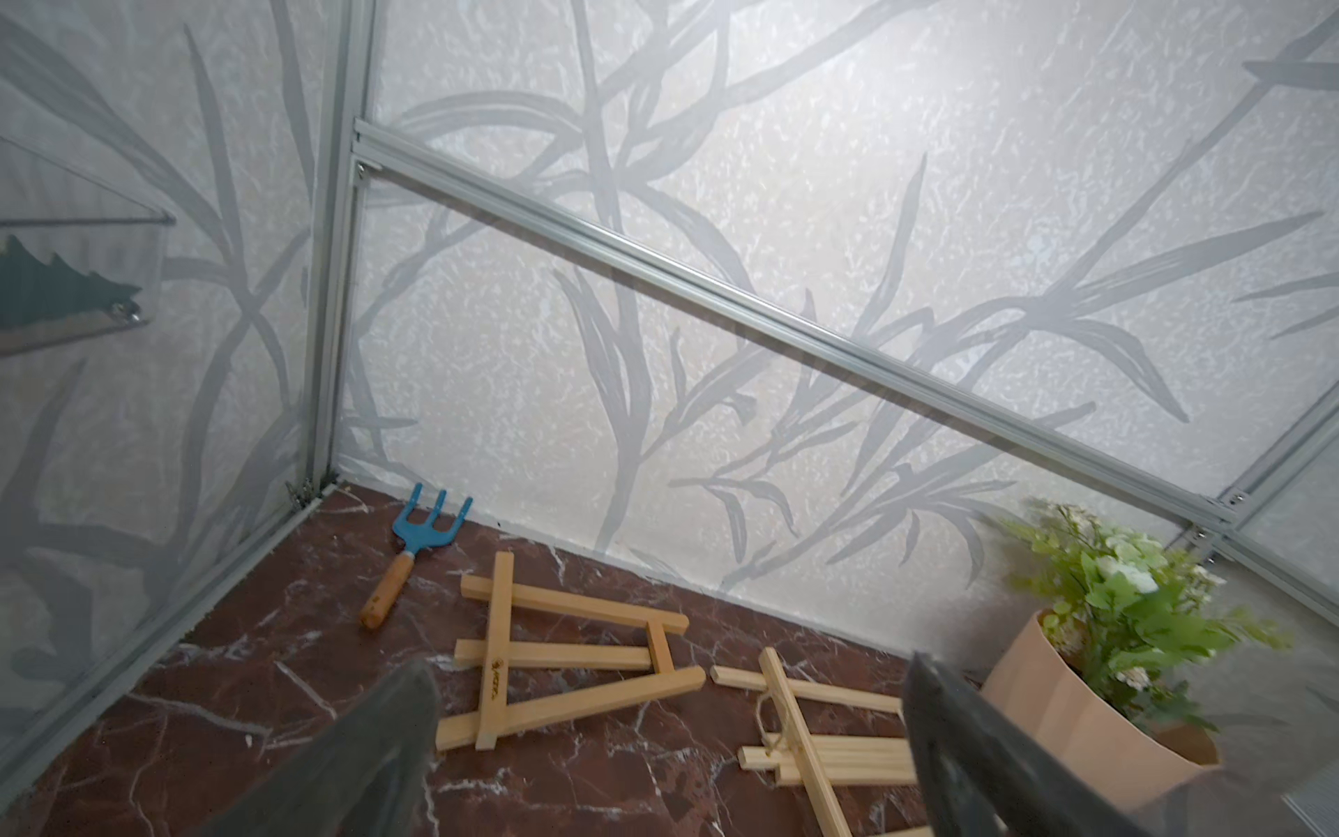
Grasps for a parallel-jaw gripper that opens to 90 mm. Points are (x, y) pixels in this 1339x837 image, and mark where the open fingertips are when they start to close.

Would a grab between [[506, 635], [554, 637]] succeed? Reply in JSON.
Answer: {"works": false, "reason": "finger_hits_object"}

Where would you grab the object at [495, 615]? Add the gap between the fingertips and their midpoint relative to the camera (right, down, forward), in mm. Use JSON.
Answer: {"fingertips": [[470, 647], [512, 649]], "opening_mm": 41, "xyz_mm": [-179, 223, 480]}

